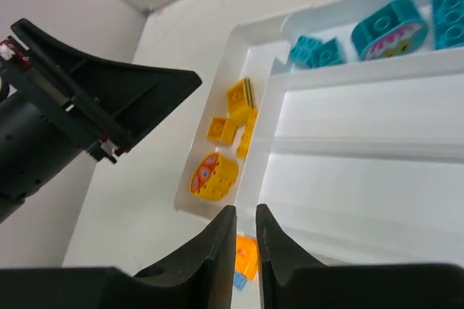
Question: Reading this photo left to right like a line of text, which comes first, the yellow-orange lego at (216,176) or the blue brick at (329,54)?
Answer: the yellow-orange lego

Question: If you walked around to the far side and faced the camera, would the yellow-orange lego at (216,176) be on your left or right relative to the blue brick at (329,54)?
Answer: right

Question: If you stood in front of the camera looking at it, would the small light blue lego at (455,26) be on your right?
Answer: no

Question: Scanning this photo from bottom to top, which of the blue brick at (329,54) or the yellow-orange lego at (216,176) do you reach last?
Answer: the blue brick

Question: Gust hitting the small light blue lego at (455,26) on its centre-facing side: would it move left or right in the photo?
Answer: right

